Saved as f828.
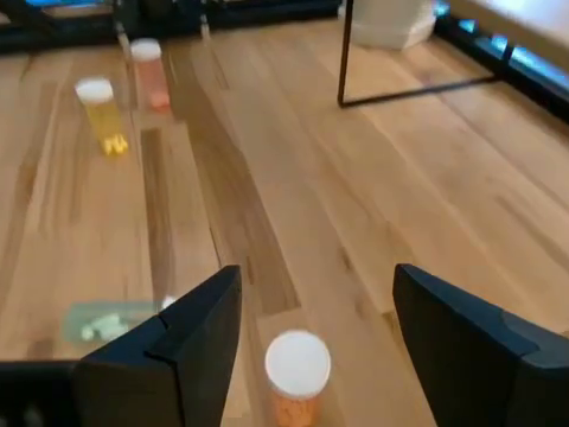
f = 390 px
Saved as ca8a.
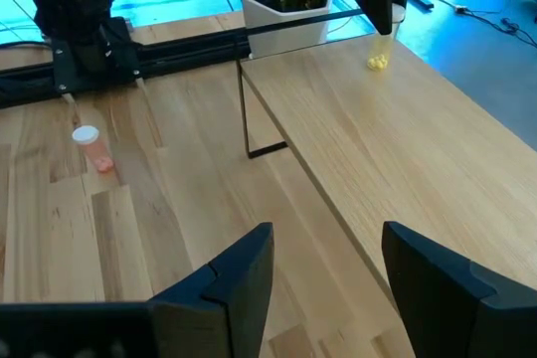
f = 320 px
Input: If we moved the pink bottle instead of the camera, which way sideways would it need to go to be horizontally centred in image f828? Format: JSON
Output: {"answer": "right"}
